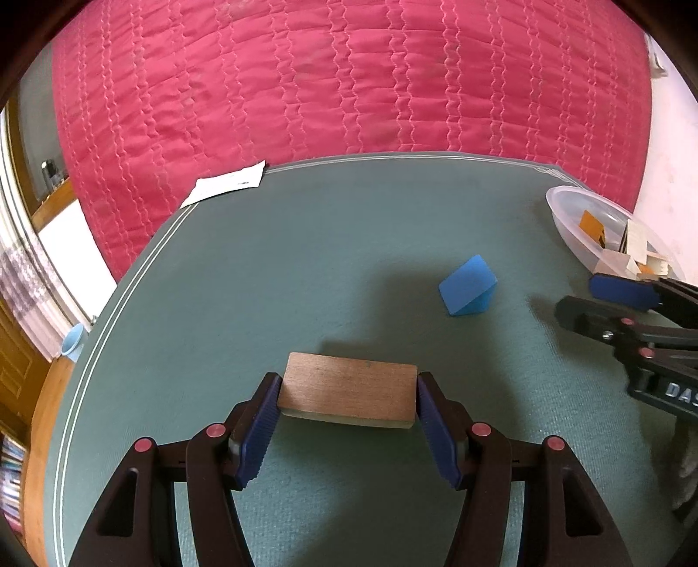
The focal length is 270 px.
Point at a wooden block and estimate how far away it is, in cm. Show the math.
Location: (323, 388)
Edge pixels: (281, 383), (415, 398)
Apparent size = √((415 − 281)² + (398 − 383)²) = 135 px
Physical size ≈ 5.8 cm
Depth = focal length × physical size ÷ apparent size = 270 × 5.8 ÷ 135 = 11.6 cm
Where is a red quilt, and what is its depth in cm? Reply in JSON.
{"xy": [214, 103], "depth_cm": 34.0}
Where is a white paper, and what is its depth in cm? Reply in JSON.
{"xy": [248, 178], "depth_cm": 39.1}
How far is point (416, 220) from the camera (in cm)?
25.2
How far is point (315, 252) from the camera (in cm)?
22.7
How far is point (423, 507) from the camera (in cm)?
9.1
